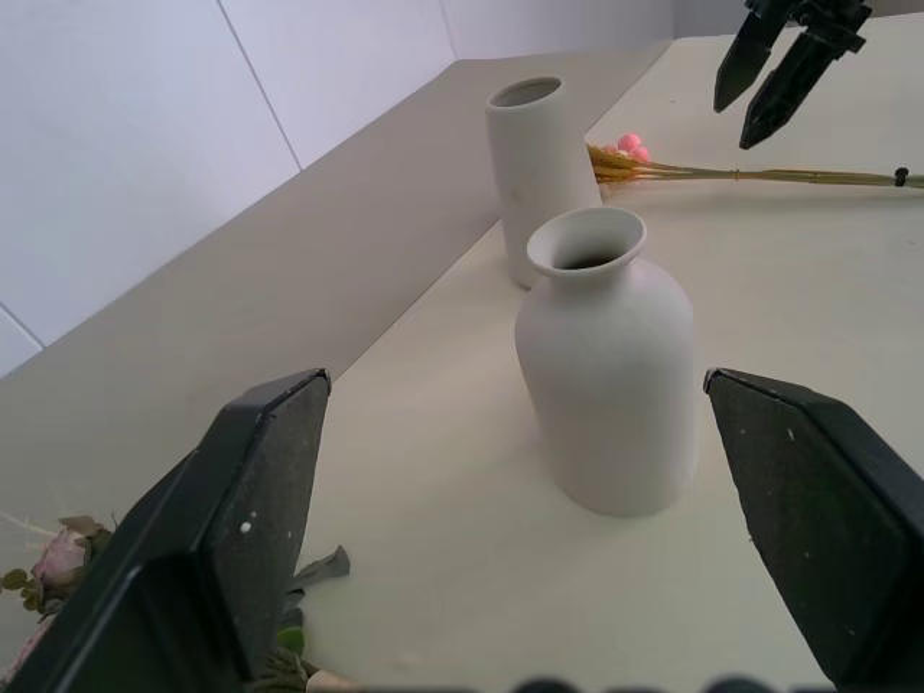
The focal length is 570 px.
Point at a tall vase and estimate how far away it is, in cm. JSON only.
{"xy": [604, 324], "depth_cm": 22.0}
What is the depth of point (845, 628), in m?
0.068
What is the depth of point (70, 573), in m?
0.264
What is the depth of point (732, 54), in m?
0.391
